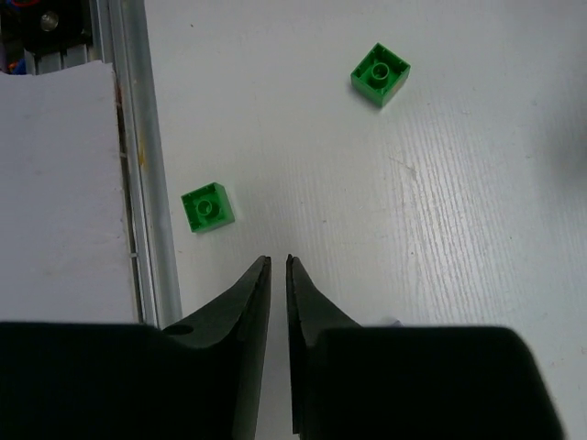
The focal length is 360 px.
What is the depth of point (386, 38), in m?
0.290
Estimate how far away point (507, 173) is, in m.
0.265
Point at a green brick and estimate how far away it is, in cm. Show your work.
Pixel: (380, 75)
Edges: (362, 61), (398, 89)
Size in pixels = sqrt((398 - 362)**2 + (89 - 61)**2) = 46 px
True size ~ 3.5 cm
Distance = focal length * true size / size in pixels = 360 * 3.5 / 46 = 27.4 cm
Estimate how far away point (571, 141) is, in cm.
25.8
